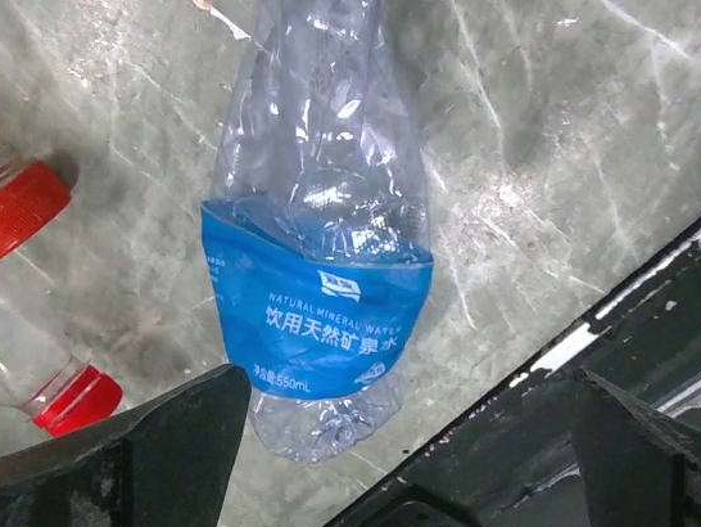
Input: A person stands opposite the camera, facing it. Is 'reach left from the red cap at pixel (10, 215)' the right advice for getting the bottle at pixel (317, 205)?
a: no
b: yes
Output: b
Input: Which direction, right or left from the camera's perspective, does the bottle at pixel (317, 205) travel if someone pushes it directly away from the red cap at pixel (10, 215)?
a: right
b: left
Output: a
